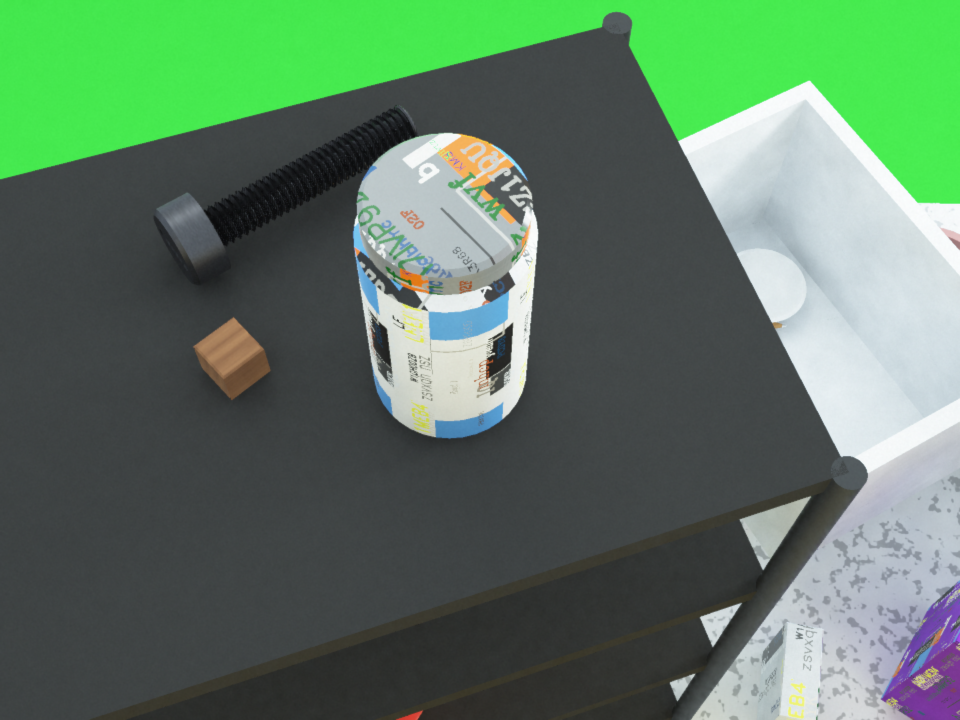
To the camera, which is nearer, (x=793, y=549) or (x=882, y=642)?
(x=793, y=549)

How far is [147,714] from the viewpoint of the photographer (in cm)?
61.2

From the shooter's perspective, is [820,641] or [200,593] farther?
[820,641]

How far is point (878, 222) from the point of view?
0.979 metres

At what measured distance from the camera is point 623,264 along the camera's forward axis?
0.559 meters

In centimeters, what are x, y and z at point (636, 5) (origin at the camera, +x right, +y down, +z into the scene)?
(30.2, -68.4, 237.1)

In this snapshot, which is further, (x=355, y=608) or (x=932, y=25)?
(x=932, y=25)

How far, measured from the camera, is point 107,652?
1.554 feet

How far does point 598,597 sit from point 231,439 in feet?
0.746

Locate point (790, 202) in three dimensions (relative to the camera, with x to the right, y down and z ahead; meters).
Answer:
(0.274, -0.139, 1.086)

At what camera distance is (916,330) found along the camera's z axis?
99.8cm

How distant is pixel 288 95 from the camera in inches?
89.00

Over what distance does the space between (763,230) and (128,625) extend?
2.622ft

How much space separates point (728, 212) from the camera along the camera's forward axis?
109.4 cm

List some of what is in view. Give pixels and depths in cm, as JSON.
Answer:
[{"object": "bolt", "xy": [272, 195], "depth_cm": 54.5}, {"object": "jar", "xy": [447, 281], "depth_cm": 40.7}]

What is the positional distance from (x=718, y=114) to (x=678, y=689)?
1510 millimetres

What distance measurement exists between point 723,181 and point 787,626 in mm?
377

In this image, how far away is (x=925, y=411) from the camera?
40.89 inches
